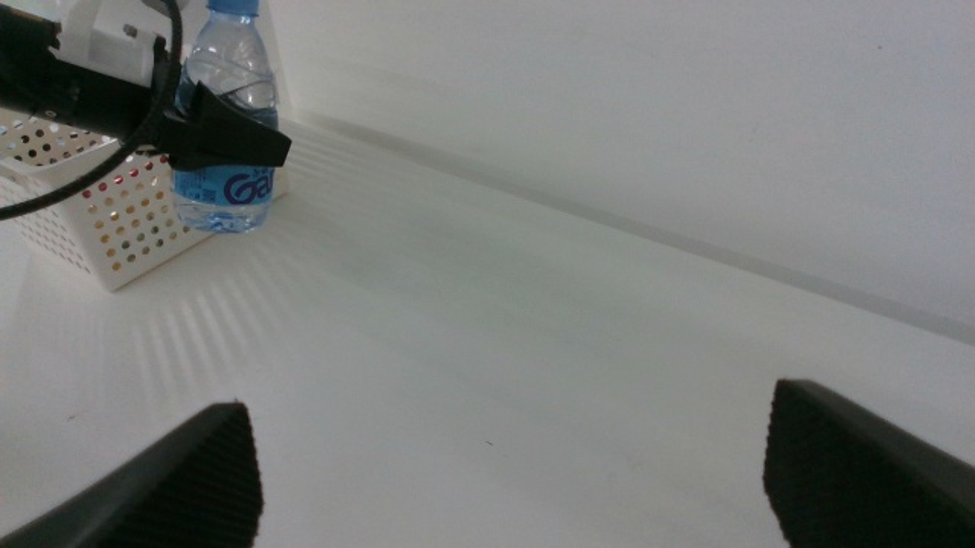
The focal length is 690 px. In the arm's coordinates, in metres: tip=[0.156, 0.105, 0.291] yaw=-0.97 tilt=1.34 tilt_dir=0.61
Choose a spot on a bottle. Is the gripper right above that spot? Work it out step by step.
Bottle: at (221, 195)
Going straight down, the gripper lands: below the picture
Error right in the picture ≈ -0.180 m
Error up in the picture ≈ 0.315 m
Picture right, in the arm's axes = (cos(yaw), sin(yaw)) = (cos(-0.97), sin(-0.97)) = (0.565, -0.825)
Picture up, in the arm's axes = (-sin(yaw), cos(yaw)) = (0.825, 0.565)
Move = error right * picture right + error up * picture up = -0.180 * (0.565, -0.825) + 0.315 * (0.825, 0.565) = (0.158, 0.326) m
Target = tip + move = (0.156, 0.105) + (0.158, 0.326) = (0.314, 0.431) m
Length of the move = sqrt(0.158^2 + 0.326^2) = 0.362 m
Lined up (within 0.02 m)? 0.362 >= 0.02, so no
